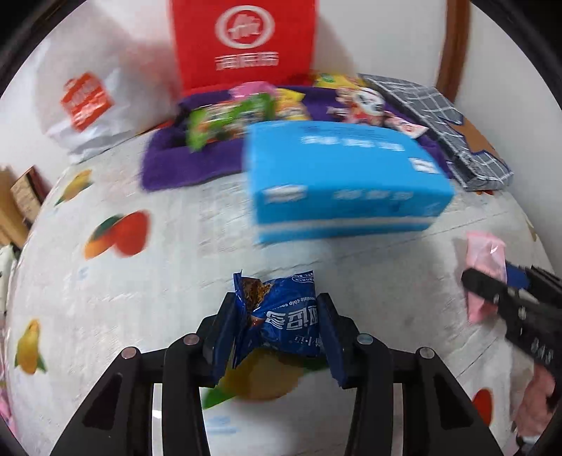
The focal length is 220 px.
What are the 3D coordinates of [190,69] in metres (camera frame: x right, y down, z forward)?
(-0.142, -0.285, 0.245)

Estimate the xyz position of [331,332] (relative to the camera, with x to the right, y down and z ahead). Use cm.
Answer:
(2.3, 3.7, 8.2)

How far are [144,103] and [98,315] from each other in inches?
12.66

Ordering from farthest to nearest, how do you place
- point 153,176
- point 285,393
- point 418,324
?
point 153,176
point 418,324
point 285,393

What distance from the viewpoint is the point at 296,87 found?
0.972 ft

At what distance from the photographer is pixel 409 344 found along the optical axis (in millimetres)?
110

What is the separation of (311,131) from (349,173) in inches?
1.88

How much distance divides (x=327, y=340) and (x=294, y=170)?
90mm

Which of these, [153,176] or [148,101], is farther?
[148,101]

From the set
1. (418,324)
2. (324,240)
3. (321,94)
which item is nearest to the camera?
(418,324)

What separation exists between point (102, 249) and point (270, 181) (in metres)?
0.17

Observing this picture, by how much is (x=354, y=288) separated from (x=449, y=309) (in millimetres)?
85

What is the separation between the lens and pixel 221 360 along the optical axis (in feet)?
0.24

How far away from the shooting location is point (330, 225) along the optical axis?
0.14 m

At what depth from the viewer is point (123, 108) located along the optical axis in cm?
22.4

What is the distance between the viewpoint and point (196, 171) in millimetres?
183

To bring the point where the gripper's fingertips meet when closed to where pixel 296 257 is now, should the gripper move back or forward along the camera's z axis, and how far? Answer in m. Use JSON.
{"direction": "forward", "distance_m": 0.021}

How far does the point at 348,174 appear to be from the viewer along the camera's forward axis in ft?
0.39

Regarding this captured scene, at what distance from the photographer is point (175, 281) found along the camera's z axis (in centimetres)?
13.9

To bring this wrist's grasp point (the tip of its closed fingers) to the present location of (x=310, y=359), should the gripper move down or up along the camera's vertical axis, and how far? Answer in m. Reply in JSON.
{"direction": "down", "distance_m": 0.031}

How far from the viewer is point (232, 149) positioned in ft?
0.58

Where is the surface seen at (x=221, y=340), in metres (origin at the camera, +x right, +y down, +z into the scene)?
(-0.022, 0.038, 0.077)

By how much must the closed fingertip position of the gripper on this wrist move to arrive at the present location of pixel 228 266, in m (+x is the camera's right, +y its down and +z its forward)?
(-0.033, -0.019, 0.016)

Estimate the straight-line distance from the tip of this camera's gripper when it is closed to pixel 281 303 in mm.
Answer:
26

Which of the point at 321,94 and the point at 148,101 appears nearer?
the point at 148,101

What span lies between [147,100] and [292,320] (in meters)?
0.38

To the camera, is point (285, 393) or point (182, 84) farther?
point (182, 84)
